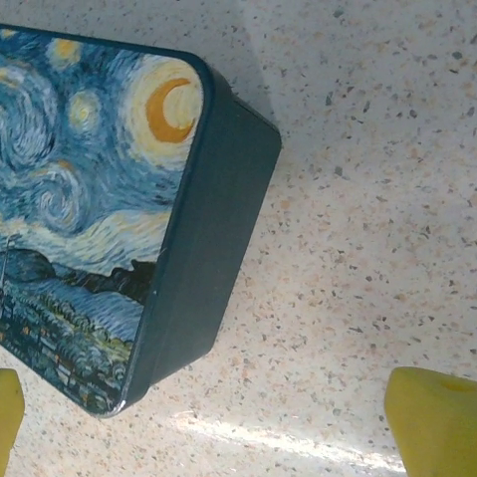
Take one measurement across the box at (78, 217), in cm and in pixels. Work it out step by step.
True size ~ 12.7 cm
Opposite edges: (53, 386), (106, 41)
Size in pixels = sqrt((106 - 53)**2 + (386 - 41)**2) = 349 px
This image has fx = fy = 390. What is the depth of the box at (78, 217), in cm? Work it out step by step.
Depth = focal length * true size / size in pixels = 390 * 12.7 / 349 = 14.2 cm
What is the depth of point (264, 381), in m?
0.19
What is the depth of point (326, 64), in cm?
16.9
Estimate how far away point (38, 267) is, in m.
0.15
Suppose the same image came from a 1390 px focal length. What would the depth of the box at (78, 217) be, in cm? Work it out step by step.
Depth = focal length * true size / size in pixels = 1390 * 12.7 / 349 = 50.6 cm
